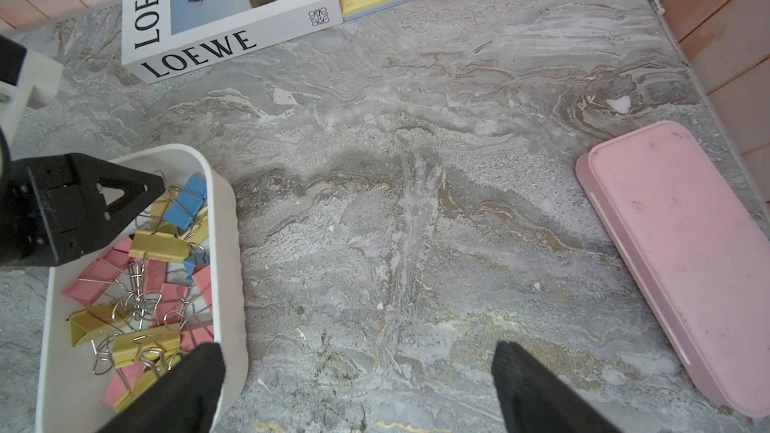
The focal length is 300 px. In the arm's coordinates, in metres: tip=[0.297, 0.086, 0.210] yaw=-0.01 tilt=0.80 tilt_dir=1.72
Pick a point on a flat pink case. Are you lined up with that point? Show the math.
Flat pink case: at (688, 272)
Spot straight below the gripper: (396, 315)
Offset right in the image ≈ 0.231 m
Offset up in the image ≈ 0.036 m
Image right, in the arm's axes = (cos(yaw), sin(yaw)) = (cos(-0.01), sin(-0.01)) = (1.000, -0.010)
Image up, in the arm's axes = (-sin(yaw), cos(yaw)) = (0.010, 1.000)
Move = offset right · image right + offset up · image up = 0.231 · (1.000, -0.010) + 0.036 · (0.010, 1.000) = (0.231, 0.034) m
Target = tip + move = (0.297, 0.086) + (0.231, 0.034) = (0.528, 0.120) m
Distance to move = √(0.231² + 0.034²) = 0.233 m
Lined up (within 0.02 m)? 0.233 ≥ 0.02, so no
